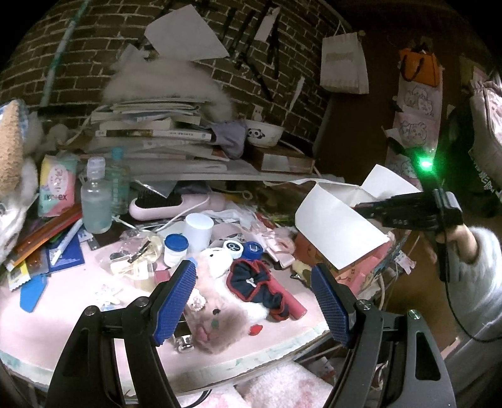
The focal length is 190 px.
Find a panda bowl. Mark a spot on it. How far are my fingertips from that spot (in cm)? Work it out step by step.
Where the fingertips would meet: pixel (250, 264), depth ≈ 13.1 cm
Panda bowl: pixel (263, 133), depth ≈ 43.0 cm
Forward = object depth - fingertip depth = 43.0 - 13.1 = 29.9 cm
Right of the fingertips ≈ 3.1 cm
Down from the fingertips ≈ -22.5 cm
Straight-line distance = √(forward² + right² + down²) = √(29.9² + 3.1² + (-22.5)²) = 37.5 cm
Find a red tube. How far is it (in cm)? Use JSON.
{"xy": [293, 304], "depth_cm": 21.0}
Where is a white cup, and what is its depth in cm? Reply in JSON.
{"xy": [198, 228], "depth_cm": 23.5}
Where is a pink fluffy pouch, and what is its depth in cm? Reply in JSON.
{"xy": [216, 323], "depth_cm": 14.3}
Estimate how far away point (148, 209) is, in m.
0.273
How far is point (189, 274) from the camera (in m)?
0.105
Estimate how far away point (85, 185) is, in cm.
18.1
